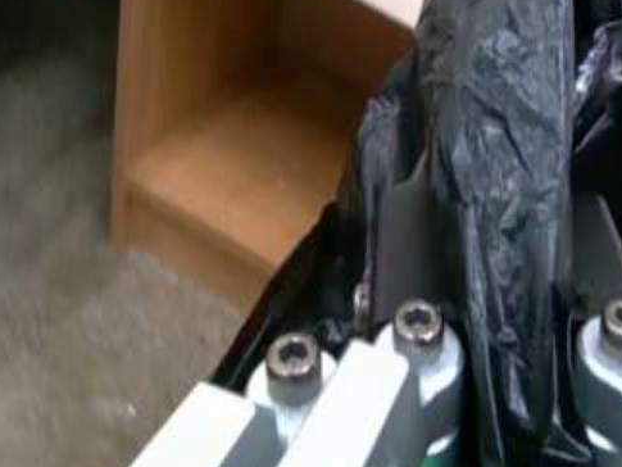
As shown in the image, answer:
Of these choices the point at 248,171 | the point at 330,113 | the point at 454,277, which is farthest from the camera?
the point at 330,113

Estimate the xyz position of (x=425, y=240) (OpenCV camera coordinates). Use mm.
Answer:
(20, 1, 111)

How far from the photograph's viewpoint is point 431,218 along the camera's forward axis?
0.368 ft

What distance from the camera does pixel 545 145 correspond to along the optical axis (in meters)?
0.100

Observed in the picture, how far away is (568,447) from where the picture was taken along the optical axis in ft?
0.300

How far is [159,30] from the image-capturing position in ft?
1.845

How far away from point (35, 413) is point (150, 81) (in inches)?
8.74

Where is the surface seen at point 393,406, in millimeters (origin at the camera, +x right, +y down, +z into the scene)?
(11, 17, 81)

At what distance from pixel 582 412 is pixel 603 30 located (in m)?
0.059

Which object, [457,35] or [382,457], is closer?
[382,457]

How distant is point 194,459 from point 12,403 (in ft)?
1.636

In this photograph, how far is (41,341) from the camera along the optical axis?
56.1 cm

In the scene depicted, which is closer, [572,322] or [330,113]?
[572,322]

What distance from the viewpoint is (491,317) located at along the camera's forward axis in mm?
96

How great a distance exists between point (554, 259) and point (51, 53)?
794 mm

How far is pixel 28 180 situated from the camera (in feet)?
2.181

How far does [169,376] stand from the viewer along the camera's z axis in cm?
56.7
